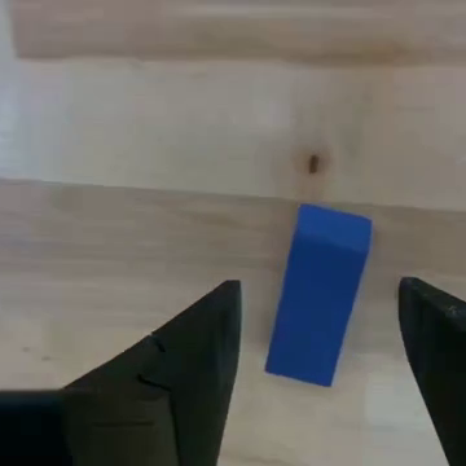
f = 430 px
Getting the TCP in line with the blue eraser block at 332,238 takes 0.0 inches right and 0.7 inches up.
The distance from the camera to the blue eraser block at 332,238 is 4.1 inches.
